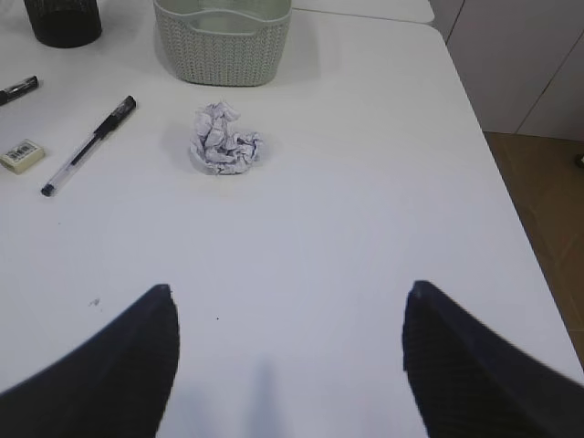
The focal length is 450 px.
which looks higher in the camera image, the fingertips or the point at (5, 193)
The point at (5, 193) is higher in the camera image.
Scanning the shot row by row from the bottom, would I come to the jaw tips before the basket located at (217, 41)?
Yes.
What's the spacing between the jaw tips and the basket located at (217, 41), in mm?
Roughly 415 millimetres.
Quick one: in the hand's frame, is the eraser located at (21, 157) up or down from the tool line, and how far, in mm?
Move 63 millimetres down.
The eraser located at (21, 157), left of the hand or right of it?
Left.
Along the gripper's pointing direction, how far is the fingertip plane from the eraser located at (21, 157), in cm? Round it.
31 centimetres more.
